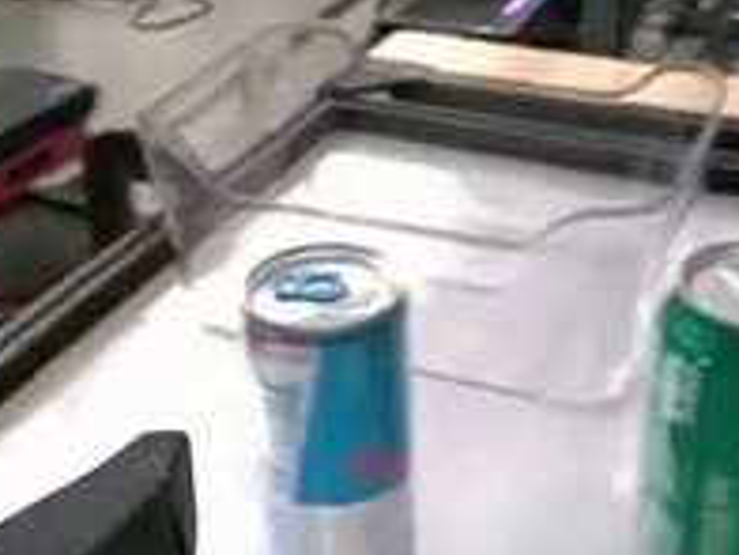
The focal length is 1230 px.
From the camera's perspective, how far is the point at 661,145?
29.79 inches

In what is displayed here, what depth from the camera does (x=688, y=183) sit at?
2.362ft

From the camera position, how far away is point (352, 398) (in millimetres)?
387

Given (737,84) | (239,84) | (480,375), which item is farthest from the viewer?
(737,84)

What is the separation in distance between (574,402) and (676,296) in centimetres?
16.1

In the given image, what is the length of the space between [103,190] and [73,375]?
0.19 meters

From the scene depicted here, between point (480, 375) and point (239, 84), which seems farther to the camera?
point (239, 84)

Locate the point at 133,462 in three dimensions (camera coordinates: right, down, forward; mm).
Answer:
(-19, 15, 101)

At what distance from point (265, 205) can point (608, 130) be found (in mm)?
230

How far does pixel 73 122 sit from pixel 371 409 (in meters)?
2.10

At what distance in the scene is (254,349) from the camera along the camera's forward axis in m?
0.39

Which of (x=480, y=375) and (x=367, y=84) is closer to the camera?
(x=480, y=375)

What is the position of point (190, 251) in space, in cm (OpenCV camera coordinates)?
(-9.5, -1.4, 66.0)

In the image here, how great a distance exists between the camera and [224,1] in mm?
3862

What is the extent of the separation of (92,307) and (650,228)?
309 millimetres

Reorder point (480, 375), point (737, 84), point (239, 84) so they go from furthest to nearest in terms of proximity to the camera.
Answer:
point (737, 84)
point (239, 84)
point (480, 375)

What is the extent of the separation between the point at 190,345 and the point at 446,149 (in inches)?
10.04

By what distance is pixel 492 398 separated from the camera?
0.56 meters

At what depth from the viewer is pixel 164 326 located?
636 mm

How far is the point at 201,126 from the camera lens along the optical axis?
2.172 ft

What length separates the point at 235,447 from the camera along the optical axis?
0.55 metres

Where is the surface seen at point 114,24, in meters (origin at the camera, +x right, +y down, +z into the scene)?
(-0.766, -0.766, 3.759)
